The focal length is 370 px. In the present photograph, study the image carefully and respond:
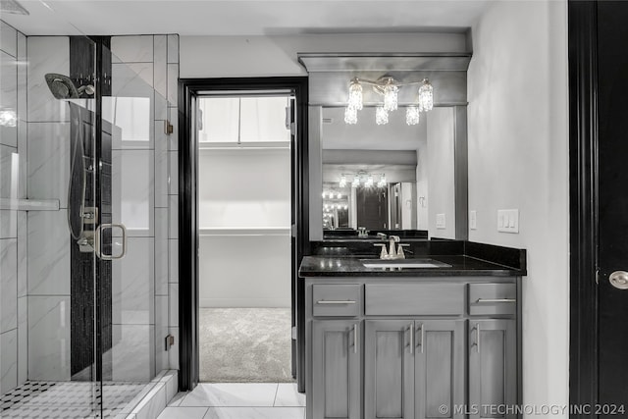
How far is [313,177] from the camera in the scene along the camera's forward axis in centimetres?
237

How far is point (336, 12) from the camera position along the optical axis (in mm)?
2115

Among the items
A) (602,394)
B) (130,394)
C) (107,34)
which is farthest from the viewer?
(107,34)

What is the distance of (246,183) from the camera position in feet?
13.1

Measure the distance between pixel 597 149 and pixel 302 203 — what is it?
4.96 ft

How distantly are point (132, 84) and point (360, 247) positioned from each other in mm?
1702

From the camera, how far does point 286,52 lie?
7.79 ft

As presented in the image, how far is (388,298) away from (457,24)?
1715 millimetres

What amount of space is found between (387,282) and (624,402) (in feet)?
3.12

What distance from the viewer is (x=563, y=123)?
146cm

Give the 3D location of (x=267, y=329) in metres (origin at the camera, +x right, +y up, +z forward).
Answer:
(-0.43, -1.10, 3.39)

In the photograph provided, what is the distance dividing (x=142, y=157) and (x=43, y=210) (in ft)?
2.22

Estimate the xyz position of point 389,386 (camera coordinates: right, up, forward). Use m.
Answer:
(0.35, -0.82, 1.71)

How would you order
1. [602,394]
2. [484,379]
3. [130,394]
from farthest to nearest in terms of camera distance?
1. [130,394]
2. [484,379]
3. [602,394]

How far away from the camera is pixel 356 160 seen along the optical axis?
7.91ft

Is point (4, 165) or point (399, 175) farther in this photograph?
point (399, 175)

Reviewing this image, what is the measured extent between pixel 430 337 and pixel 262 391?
1.21m

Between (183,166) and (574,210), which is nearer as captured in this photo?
(574,210)

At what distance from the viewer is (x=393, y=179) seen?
241 cm

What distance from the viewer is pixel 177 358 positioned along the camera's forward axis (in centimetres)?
238

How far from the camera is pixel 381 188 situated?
242 centimetres

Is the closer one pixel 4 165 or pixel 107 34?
pixel 4 165

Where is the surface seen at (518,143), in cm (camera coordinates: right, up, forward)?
(96, 31, 173)
